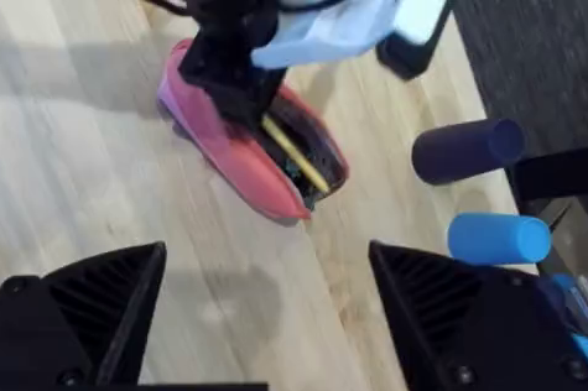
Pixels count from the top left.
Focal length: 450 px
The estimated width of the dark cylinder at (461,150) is 6 cm.
